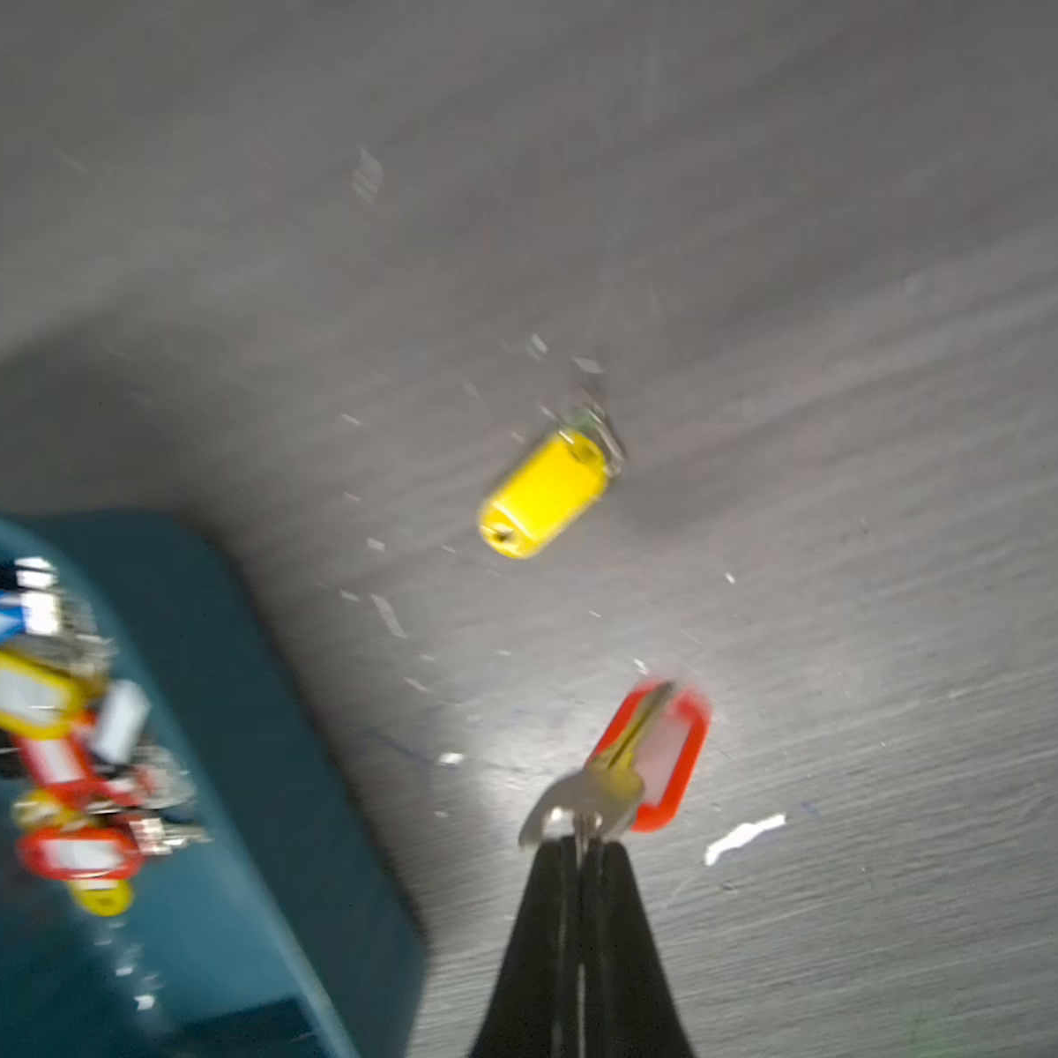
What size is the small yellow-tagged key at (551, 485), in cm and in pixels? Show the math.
Actual size ≈ 5.5 cm
Opposite edges: (488, 544), (611, 430)
Size in pixels = √((611 - 488)² + (544 - 430)²) = 168 px
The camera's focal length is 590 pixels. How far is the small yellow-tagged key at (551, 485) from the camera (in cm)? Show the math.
Distance = focal length · actual size / size in pixels = 590 · 5.5 / 168 = 19.3 cm
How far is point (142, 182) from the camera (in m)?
0.197
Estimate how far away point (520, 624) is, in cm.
21.3
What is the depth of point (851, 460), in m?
0.189
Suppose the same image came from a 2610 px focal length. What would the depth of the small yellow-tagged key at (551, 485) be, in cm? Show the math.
Distance = focal length · actual size / size in pixels = 2610 · 5.5 / 168 = 85.4 cm
